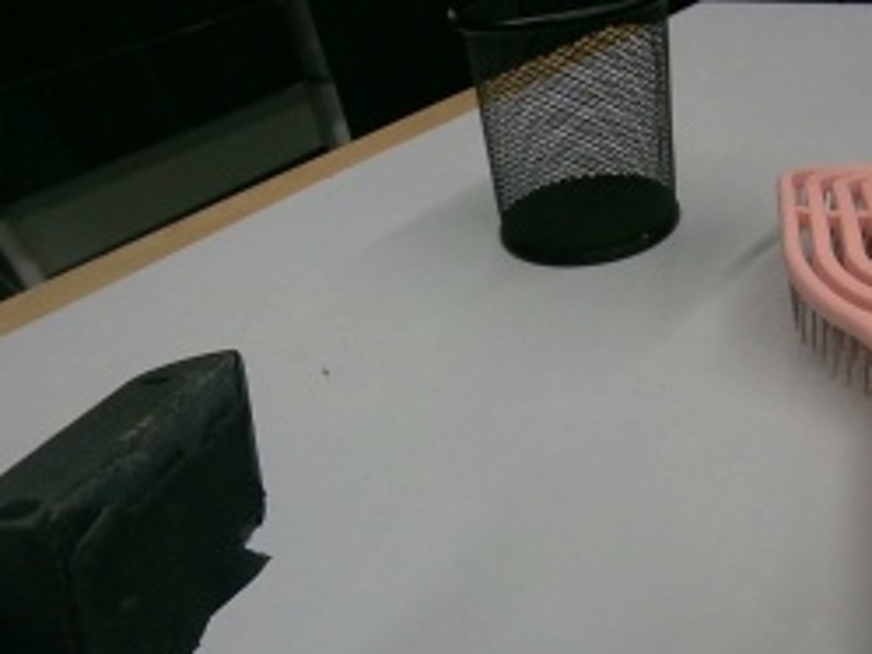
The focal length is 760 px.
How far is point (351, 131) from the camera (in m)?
1.825
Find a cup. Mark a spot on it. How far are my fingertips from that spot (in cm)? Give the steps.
Where the fingertips would meet: pixel (572, 386), depth ~ 10.8 cm
Cup: pixel (569, 57), depth ~ 27.6 cm
Forward = object depth - fingertip depth = 27.6 - 10.8 = 16.8 cm
Right of the fingertips ~ 0.6 cm
Down from the fingertips ~ -12.7 cm
Straight-line distance = sqrt(forward**2 + right**2 + down**2) = sqrt(16.8**2 + 0.6**2 + (-12.7)**2) = 21.1 cm
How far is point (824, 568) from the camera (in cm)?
18.7
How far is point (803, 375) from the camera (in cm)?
24.7
